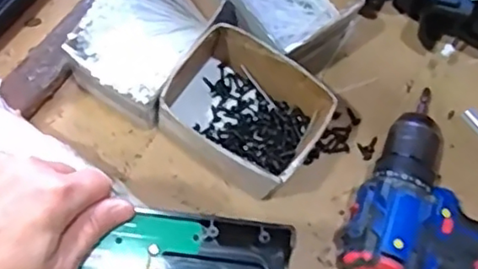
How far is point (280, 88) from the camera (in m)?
0.475
